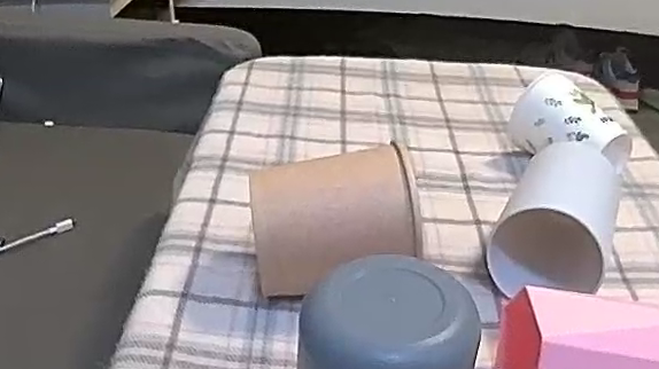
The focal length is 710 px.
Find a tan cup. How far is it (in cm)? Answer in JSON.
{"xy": [318, 213], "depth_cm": 37.1}
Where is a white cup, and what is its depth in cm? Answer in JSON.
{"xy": [555, 110], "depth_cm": 49.7}
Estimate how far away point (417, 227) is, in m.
0.360
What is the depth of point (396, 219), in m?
0.363
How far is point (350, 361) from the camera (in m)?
0.237
